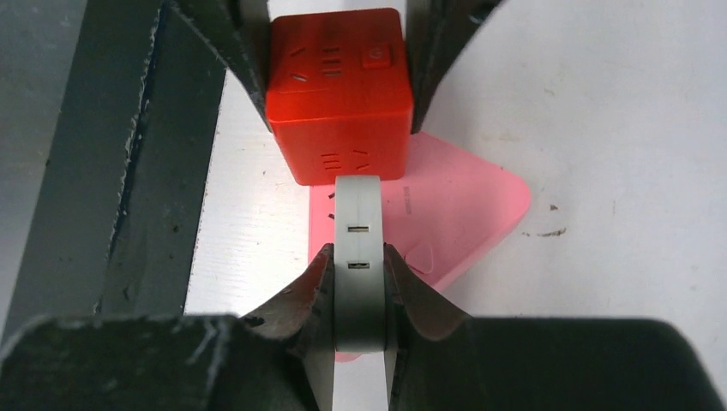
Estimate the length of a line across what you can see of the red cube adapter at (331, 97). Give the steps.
Physical size ~ 5.7 cm
Edge pixels: (267, 102), (410, 92)
Apparent size = sqrt((410 - 267)**2 + (102 - 92)**2) = 143 px
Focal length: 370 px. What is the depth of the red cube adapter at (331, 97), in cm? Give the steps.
Distance = focal length * physical size / apparent size = 370 * 5.7 / 143 = 14.7 cm
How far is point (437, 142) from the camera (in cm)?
20.2
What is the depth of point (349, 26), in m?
0.160
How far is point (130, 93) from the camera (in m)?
0.273
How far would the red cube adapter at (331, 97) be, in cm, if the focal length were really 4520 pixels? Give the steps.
Distance = focal length * physical size / apparent size = 4520 * 5.7 / 143 = 180.2 cm
